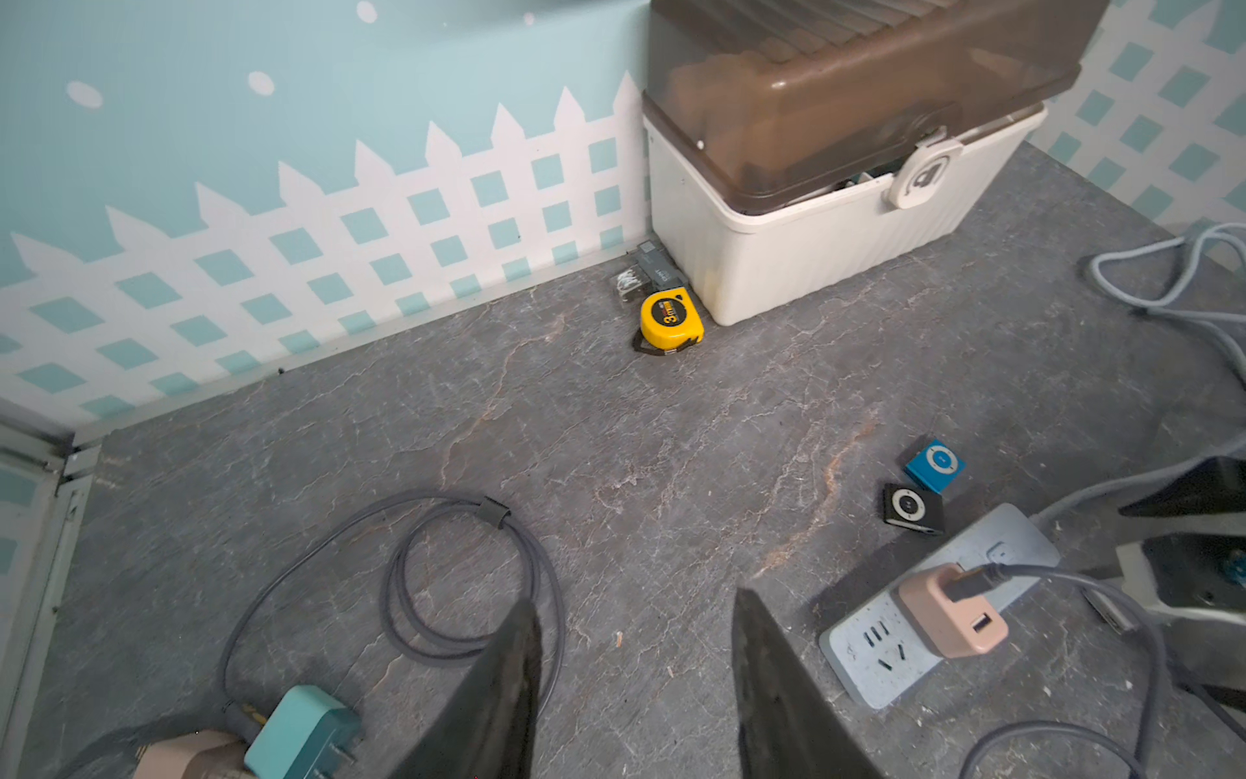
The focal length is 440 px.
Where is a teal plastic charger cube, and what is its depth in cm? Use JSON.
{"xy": [309, 731], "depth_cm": 26.2}
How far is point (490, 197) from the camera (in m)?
0.43
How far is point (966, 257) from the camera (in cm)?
48.1
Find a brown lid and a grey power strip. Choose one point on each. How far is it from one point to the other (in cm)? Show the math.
Brown lid: pixel (794, 93), depth: about 26.9 cm
Grey power strip: pixel (876, 650), depth: about 27.5 cm
Gap across the image: about 33.1 cm
Depth gap = 27.5 - 26.9 = 0.6 cm
Straight-line distance = sqrt(gap across the image^2 + depth gap^2) = sqrt(33.1^2 + 0.6^2) = 33.1 cm
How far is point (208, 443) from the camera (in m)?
0.40
